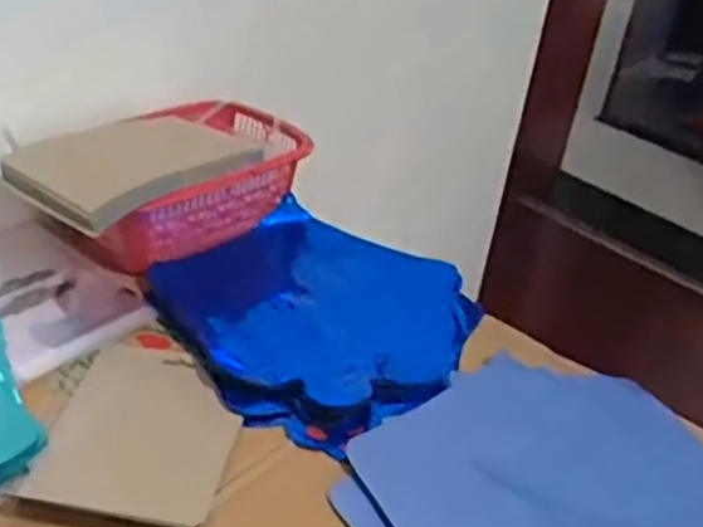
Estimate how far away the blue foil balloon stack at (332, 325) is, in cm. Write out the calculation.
Endpoints: (231, 412), (451, 264)
True span ≈ 20.5 cm
Span in the image = √((451 − 231)² + (412 − 264)²) = 265 px
Focal length ≈ 880 px
Distance = focal length × true span ÷ span in the image = 880 × 20.5 ÷ 265 = 68.1 cm
